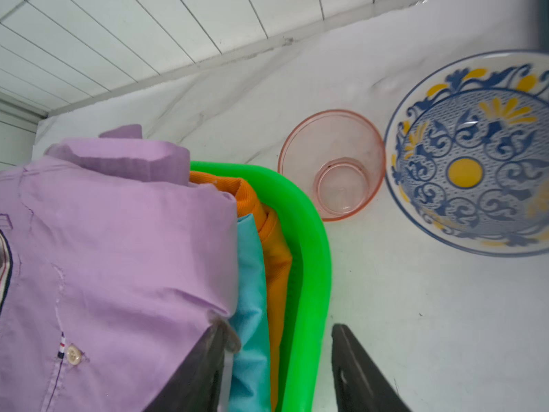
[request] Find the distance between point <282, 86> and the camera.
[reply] 10.9 in
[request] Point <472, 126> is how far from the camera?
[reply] 6.7 in
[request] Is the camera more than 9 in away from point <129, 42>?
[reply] yes
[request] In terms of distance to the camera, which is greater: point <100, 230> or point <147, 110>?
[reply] point <147, 110>
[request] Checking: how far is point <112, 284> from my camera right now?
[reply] 5.5 in
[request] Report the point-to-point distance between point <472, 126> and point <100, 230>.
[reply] 10.3 in
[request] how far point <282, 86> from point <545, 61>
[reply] 8.5 in
